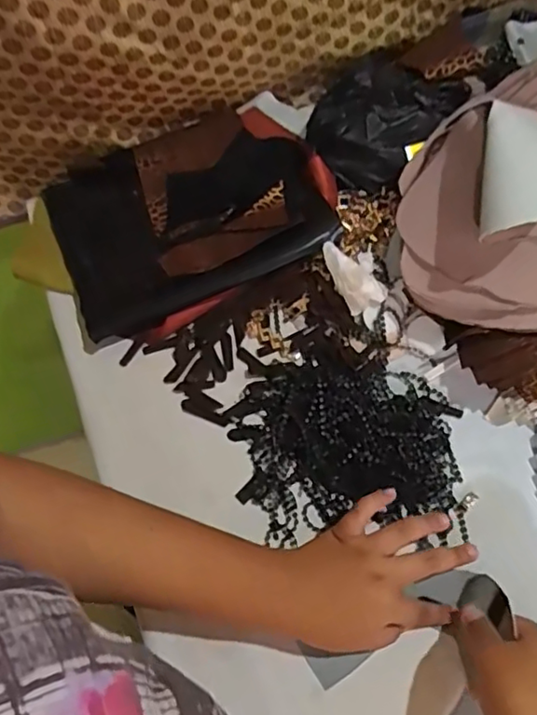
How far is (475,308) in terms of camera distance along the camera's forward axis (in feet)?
1.556

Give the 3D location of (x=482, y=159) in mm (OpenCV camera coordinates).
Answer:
(158, -146, 451)

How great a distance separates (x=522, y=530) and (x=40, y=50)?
57.1 centimetres

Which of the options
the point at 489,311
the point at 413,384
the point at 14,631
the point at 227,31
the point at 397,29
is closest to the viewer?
the point at 14,631

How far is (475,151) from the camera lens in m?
0.465

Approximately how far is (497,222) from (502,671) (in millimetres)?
288

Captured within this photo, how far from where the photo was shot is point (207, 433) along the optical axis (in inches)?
20.20

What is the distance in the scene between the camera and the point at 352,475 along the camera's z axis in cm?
47.6

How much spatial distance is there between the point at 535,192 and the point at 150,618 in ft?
1.319

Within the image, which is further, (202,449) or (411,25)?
(411,25)

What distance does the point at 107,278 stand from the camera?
1.814ft

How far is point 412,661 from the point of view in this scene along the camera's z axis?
426mm

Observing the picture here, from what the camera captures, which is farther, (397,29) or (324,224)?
(397,29)

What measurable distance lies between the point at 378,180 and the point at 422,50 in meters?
0.145

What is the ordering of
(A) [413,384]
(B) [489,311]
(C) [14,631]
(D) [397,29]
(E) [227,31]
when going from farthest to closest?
1. (D) [397,29]
2. (E) [227,31]
3. (A) [413,384]
4. (B) [489,311]
5. (C) [14,631]

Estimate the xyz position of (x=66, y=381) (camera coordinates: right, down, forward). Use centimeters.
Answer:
(-34.8, 4.2, 103.2)

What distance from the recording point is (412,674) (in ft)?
1.390

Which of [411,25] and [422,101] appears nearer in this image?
[422,101]

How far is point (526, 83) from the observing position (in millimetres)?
499

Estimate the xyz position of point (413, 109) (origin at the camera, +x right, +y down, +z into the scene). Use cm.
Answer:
(12.6, -21.5, 53.3)

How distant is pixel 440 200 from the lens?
0.488 m

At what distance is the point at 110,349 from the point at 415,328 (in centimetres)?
27.8

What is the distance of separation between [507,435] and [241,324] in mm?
249
